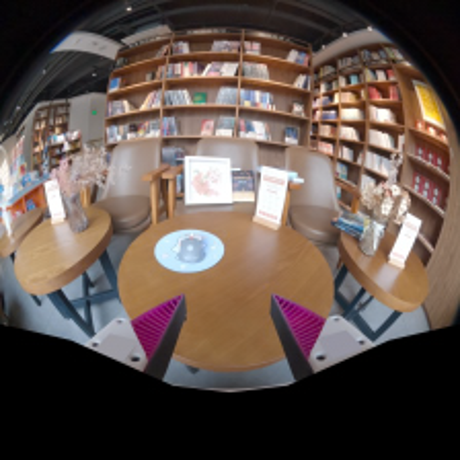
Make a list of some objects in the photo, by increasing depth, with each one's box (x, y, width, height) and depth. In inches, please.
1. round wooden side table: [119, 212, 214, 160], 12.1 in
2. round blue mouse pad: [154, 230, 70, 43], 17.7 in
3. gray computer mouse: [177, 236, 28, 27], 17.8 in
4. glass vase: [359, 216, 29, 41], 20.1 in
5. white sign with wooden base: [253, 166, 37, 64], 23.6 in
6. white framed picture: [185, 156, 47, 49], 41.3 in
7. brown leather chair: [285, 146, 56, 98], 44.6 in
8. dark book: [232, 170, 23, 31], 45.0 in
9. brown leather chair: [94, 138, 74, 94], 45.8 in
10. brown leather chair: [175, 138, 84, 78], 46.0 in

